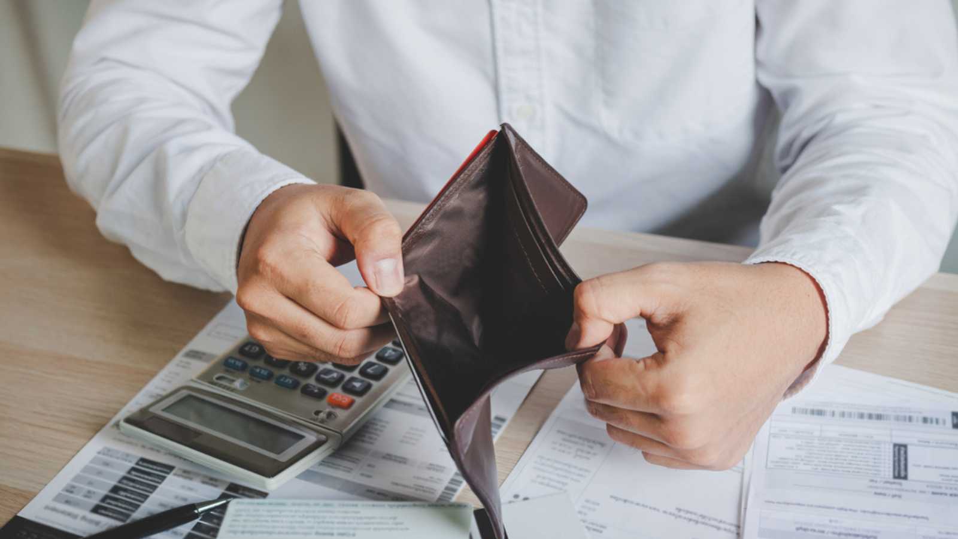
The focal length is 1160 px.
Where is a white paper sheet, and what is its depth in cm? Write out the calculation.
Position in the image: (176, 480)
Edge pixels: (0, 529), (514, 414)
Apparent size = sqrt((514 - 0)^2 + (529 - 414)^2) = 527 px
Physical size: about 28.1 cm
Distance from the camera = focal length * physical size / apparent size = 1160 * 28.1 / 527 = 61.9 cm
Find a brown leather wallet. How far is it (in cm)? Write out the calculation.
Position in the image: (487, 293)
Edge pixels: (496, 535), (510, 127)
Apparent size = sqrt((510 - 496)^2 + (535 - 127)^2) = 408 px
Physical size: about 20.8 cm
Distance from the camera = focal length * physical size / apparent size = 1160 * 20.8 / 408 = 59.1 cm
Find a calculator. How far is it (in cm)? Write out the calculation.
Position in the image: (266, 411)
Edge pixels: (123, 432), (402, 385)
Apparent size = sqrt((402 - 123)^2 + (432 - 385)^2) = 283 px
Physical size: about 15.8 cm
Distance from the camera = focal length * physical size / apparent size = 1160 * 15.8 / 283 = 64.8 cm
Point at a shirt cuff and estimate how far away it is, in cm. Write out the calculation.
Position in the image: (831, 306)
Edge pixels: (794, 250), (831, 362)
Apparent size = sqrt((831 - 794)^2 + (362 - 250)^2) = 118 px
Physical size: about 6.2 cm
Distance from the camera = focal length * physical size / apparent size = 1160 * 6.2 / 118 = 60.9 cm
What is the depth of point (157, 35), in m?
0.860
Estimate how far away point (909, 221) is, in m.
0.692
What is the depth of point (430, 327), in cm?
59.6
